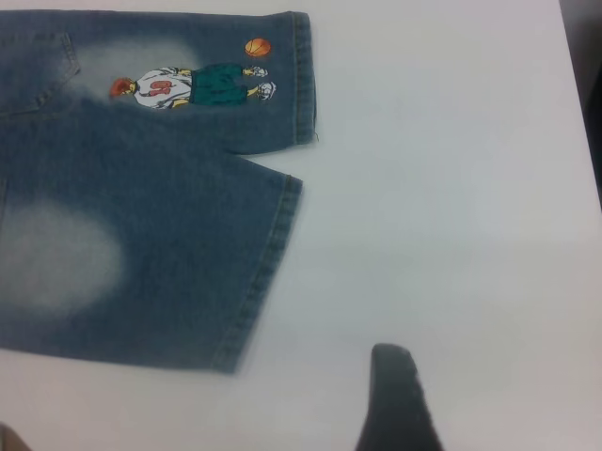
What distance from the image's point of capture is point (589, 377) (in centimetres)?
41.6

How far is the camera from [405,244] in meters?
0.479

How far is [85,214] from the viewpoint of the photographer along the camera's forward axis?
0.502 m

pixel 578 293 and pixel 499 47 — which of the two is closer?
pixel 578 293

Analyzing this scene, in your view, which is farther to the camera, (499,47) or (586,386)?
(499,47)

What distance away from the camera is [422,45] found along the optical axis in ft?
1.984

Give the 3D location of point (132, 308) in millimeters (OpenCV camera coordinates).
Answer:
(-129, 62, 454)

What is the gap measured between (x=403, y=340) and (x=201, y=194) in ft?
0.708

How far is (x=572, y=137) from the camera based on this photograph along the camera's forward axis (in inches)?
20.86

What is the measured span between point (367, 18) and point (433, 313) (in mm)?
352

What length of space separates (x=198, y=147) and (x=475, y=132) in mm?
260

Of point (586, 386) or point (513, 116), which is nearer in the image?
point (586, 386)

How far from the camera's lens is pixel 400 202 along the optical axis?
0.502 meters

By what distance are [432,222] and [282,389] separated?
0.623ft

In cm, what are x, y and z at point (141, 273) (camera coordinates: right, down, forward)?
(-12.6, 3.6, 47.1)

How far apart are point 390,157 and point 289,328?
190 mm

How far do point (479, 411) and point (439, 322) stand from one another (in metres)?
0.069

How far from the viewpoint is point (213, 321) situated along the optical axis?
447mm

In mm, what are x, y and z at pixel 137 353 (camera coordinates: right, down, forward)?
(-119, 93, 434)

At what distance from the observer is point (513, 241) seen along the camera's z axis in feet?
1.563

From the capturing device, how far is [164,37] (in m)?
0.620
